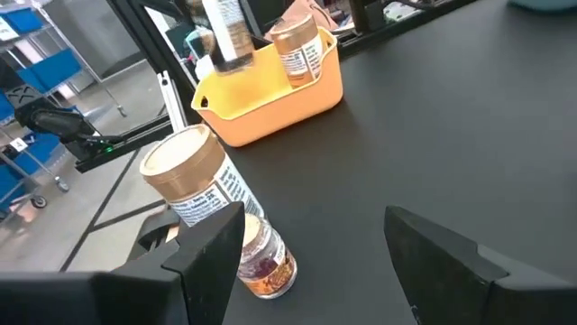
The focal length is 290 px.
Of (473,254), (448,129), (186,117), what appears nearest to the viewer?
(473,254)

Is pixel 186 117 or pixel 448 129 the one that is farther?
pixel 186 117

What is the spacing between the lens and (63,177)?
312.9 cm

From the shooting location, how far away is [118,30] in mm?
4928

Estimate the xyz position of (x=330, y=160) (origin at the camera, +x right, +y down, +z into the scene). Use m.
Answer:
(0.044, -0.003, 0.315)

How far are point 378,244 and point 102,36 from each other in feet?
19.821

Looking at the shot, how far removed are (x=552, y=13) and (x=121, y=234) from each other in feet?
7.251

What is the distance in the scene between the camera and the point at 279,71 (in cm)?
47.5

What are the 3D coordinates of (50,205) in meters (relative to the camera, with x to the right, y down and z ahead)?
(-2.263, 0.398, 2.740)

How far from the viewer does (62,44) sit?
4.142 metres

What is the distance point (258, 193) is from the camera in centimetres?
32.2

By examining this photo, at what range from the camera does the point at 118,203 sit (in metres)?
2.251

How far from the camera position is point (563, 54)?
11.71 inches

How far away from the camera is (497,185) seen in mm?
216

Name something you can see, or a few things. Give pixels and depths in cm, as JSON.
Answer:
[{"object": "loose tan-lidded jar", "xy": [195, 181], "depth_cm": 20.4}, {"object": "tiny cork-topped jar", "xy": [264, 262], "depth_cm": 19.8}]

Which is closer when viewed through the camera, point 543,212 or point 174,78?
point 543,212

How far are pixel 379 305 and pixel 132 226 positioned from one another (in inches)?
82.42
